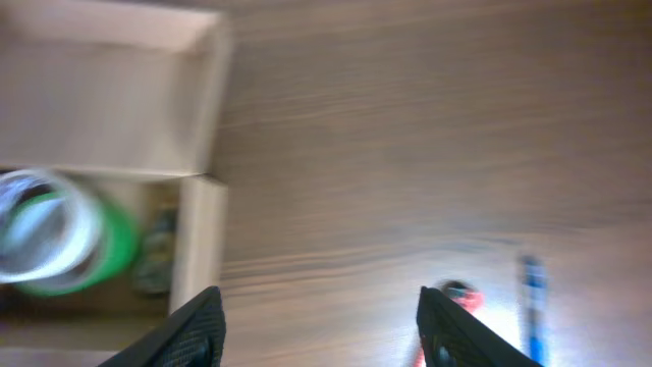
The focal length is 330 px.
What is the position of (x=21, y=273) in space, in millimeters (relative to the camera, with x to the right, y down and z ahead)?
(-237, 72, 257)

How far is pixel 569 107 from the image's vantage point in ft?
1.294

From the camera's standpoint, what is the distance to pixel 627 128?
39.7 centimetres

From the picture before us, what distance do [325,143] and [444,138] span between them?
137mm

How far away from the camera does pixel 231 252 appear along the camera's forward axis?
1.132ft

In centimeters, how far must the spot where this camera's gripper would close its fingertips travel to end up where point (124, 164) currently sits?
21.9

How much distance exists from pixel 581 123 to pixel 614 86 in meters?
0.069

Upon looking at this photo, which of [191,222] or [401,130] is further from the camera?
[401,130]

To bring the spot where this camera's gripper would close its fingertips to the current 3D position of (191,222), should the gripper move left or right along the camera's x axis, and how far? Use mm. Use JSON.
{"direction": "left", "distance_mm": 102}

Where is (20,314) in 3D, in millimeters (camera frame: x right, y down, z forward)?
(-282, 124, 307)

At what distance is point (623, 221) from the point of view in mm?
383

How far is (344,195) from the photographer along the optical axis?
1.185 ft

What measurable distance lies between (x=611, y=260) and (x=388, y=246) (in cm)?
26.2

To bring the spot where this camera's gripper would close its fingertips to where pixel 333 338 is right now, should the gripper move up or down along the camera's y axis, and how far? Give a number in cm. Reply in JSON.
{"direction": "down", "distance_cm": 12.8}

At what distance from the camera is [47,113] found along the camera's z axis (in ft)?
0.868

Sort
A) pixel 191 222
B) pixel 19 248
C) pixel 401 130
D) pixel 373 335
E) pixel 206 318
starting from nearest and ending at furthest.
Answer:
1. pixel 206 318
2. pixel 191 222
3. pixel 19 248
4. pixel 373 335
5. pixel 401 130

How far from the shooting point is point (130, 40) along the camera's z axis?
29.5 centimetres

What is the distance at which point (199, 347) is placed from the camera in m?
0.077

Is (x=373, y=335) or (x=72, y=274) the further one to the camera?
(x=373, y=335)

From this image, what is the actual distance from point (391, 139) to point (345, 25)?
143mm

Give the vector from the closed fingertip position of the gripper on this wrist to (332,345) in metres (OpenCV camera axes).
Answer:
(0.010, 0.134, 0.248)

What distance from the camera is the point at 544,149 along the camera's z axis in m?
0.386

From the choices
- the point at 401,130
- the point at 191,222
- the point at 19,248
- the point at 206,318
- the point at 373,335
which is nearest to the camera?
the point at 206,318

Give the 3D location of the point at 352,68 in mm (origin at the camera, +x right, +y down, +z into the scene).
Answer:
(34, -130, 378)

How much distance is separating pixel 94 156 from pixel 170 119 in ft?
0.204

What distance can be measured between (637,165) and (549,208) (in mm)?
127
